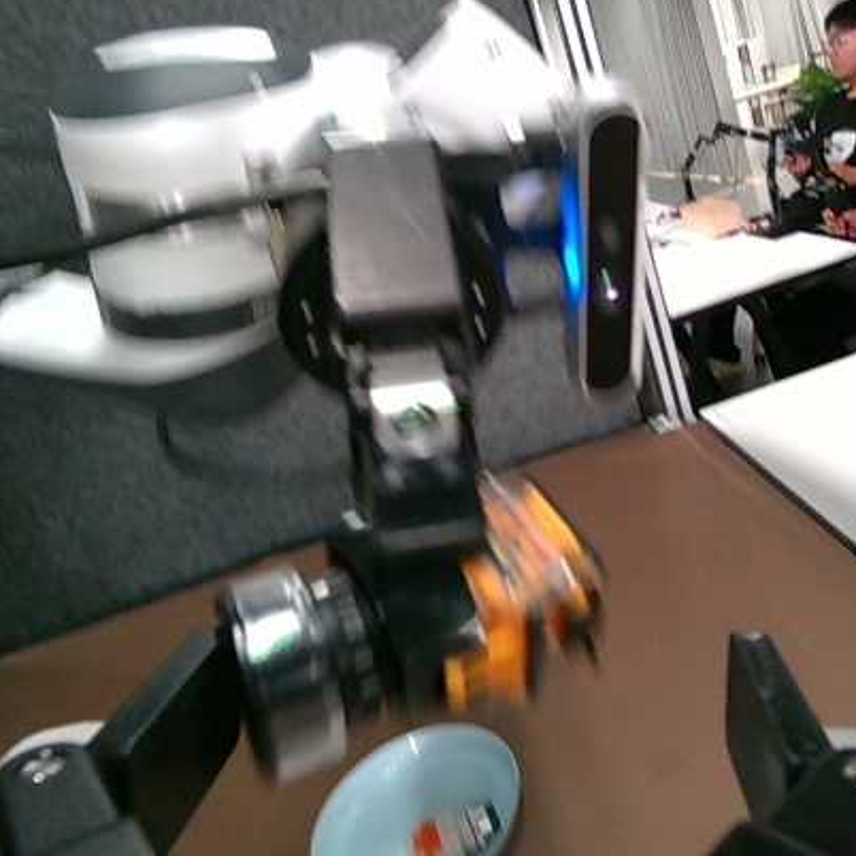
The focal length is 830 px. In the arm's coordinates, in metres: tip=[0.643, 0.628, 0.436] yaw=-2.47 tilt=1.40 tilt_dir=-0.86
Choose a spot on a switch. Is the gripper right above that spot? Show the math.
Switch: pixel (407, 633)
Going straight down, the gripper lands: below the image
Gap right in the image ≈ -0.029 m
Gap up in the image ≈ 0.040 m
Image right, in the arm's axes = (cos(yaw), sin(yaw)) = (cos(-2.47), sin(-2.47)) = (-0.783, -0.622)
Image up, in the arm's axes = (-sin(yaw), cos(yaw)) = (0.622, -0.783)
Move = gap right * image right + gap up * image up = -0.029 * (-0.783, -0.622) + 0.040 * (0.622, -0.783) = (0.048, -0.013) m
New position = tip + move = (0.643, 0.628) + (0.048, -0.013) = (0.691, 0.615) m
Distance to move = sqrt(0.048^2 + (-0.013)^2) = 0.050 m
Lined up (within 0.02 m)? 0.050 >= 0.02, so no
